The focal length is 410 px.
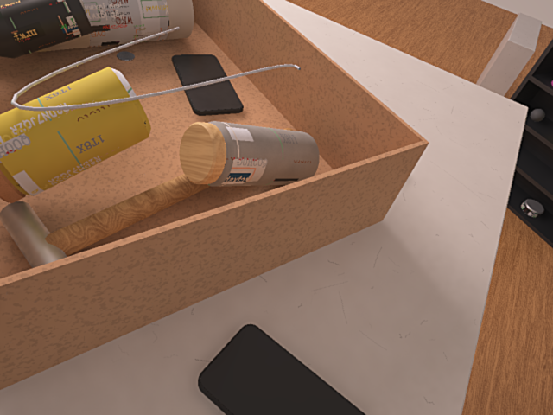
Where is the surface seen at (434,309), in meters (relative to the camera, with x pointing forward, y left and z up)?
(0.415, -0.161, -0.104)

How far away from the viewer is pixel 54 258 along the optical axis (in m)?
0.338

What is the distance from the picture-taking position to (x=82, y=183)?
0.430 m

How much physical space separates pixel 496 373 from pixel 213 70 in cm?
124.0

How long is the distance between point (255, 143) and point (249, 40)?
0.919 ft

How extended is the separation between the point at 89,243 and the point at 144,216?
0.186 ft

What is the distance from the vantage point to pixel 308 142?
1.490ft

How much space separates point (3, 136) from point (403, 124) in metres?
0.362

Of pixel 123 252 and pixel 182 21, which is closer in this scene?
pixel 123 252

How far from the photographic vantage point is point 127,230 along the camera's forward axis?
402mm

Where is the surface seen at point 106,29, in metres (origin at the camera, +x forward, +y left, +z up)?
(0.570, 0.238, 0.248)

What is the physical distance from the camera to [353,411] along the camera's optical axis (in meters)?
0.324

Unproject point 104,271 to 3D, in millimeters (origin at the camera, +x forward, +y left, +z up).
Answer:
(262, 111, -41)

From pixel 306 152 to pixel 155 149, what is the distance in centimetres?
18.3

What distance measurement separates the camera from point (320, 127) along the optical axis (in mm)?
523

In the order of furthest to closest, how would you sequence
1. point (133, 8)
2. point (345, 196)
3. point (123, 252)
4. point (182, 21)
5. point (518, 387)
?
point (518, 387) > point (182, 21) > point (133, 8) > point (345, 196) > point (123, 252)

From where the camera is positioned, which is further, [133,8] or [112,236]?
[133,8]

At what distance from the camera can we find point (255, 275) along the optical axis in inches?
15.59

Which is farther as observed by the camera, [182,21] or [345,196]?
[182,21]

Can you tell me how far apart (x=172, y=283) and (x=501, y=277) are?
1542mm

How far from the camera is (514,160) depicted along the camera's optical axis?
0.634 metres

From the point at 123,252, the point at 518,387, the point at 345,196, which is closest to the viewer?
the point at 123,252

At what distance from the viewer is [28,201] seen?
0.402 meters
